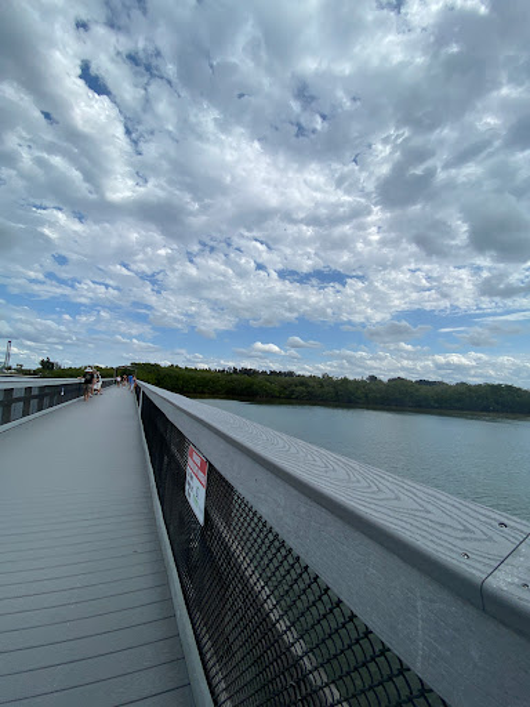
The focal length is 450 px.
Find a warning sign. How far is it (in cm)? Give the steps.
Pixel: (196, 482)
Opposite edges: (192, 446), (200, 524)
Span in pixels = √((200 − 192)² + (524 − 446)²) = 78 px
Real span ≈ 45.0 cm
Distance = focal length × real span / span in pixels = 450 × 45.0 / 78 = 259.6 cm
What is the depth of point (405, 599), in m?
1.62
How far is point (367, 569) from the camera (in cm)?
167.3
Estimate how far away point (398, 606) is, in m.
1.63
